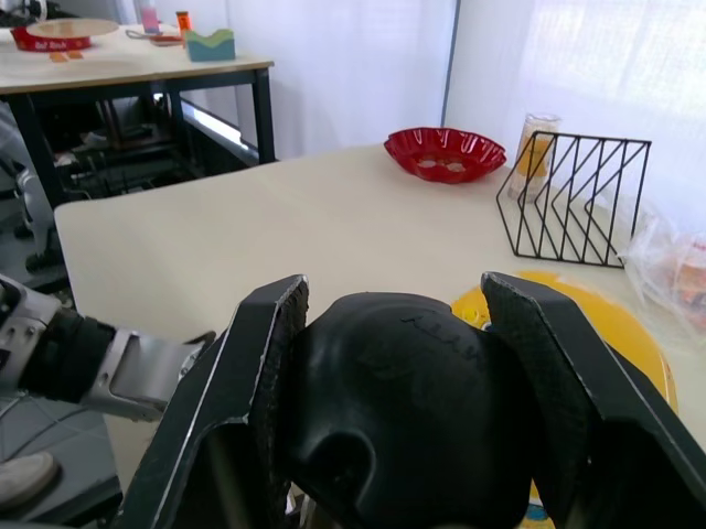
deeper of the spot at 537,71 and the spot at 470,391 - The spot at 537,71
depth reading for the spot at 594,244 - 0.676 m
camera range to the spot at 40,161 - 1.277 m
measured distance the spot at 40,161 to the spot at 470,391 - 1.578 m
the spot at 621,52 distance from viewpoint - 0.809 m
